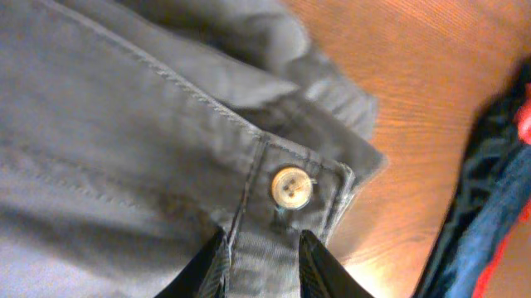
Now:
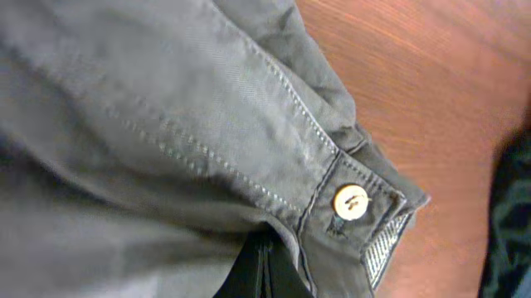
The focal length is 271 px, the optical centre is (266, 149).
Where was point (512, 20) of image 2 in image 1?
out of view
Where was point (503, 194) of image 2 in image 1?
[475, 149]
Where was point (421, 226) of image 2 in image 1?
[404, 173]
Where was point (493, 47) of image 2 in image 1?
[492, 15]
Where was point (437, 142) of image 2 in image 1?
[428, 104]
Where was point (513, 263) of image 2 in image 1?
[473, 205]
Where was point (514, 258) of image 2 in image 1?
[474, 201]
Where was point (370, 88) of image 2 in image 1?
[380, 55]
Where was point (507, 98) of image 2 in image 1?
[495, 64]
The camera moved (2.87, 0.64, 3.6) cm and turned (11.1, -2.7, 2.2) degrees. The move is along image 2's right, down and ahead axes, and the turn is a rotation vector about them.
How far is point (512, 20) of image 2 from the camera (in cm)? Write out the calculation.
In image 1: out of view, so can't triangulate
Depth ≈ 31.9 cm
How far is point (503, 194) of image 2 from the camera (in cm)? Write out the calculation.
In image 1: (475, 149)
Lens distortion: small
With the camera's turn undone = (475, 149) rotated by (-11.1, 2.7, -2.2) degrees = (501, 194)
Parallax in x = 501 − 503 = -2 px, too small to triangulate
Depth ≈ 33.9 cm
